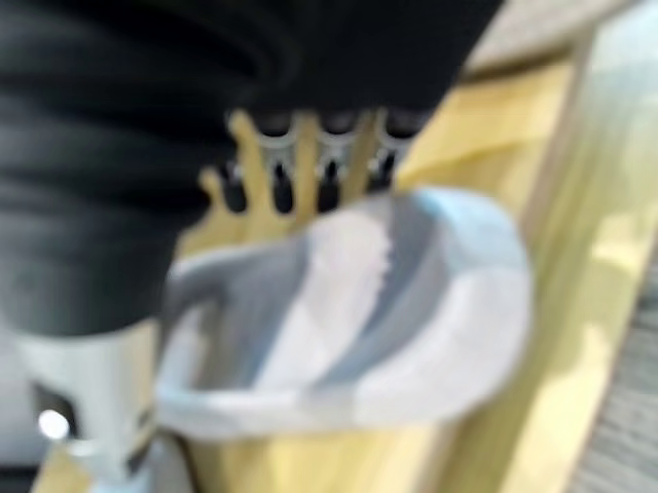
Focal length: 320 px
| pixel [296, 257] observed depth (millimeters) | 157 |
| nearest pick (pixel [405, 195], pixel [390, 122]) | pixel [390, 122] |
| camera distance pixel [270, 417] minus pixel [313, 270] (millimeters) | -22 |
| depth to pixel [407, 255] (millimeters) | 132 |
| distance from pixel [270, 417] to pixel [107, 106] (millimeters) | 118 |
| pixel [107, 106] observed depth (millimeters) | 50 |
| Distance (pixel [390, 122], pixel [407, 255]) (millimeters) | 51 |
